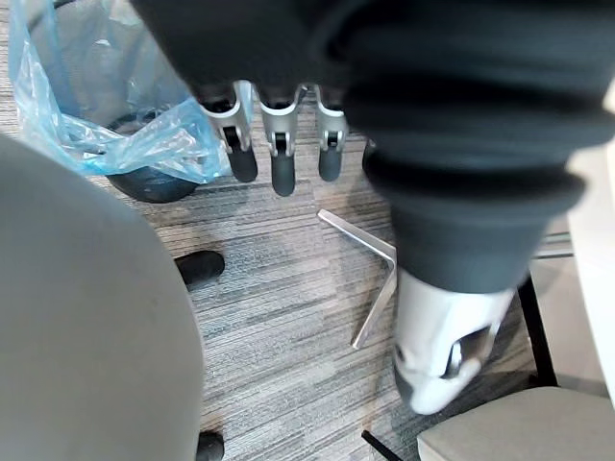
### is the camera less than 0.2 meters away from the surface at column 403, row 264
yes

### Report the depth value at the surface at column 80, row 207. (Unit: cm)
The surface at column 80, row 207 sits about 14 centimeters away.

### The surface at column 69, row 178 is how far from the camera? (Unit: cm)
Roughly 15 centimeters from the viewpoint.

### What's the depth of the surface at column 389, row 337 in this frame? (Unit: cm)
Roughly 73 centimeters.

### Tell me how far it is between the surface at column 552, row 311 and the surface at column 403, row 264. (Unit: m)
About 0.92 meters apart.

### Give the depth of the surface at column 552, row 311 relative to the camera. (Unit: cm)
75 centimeters.

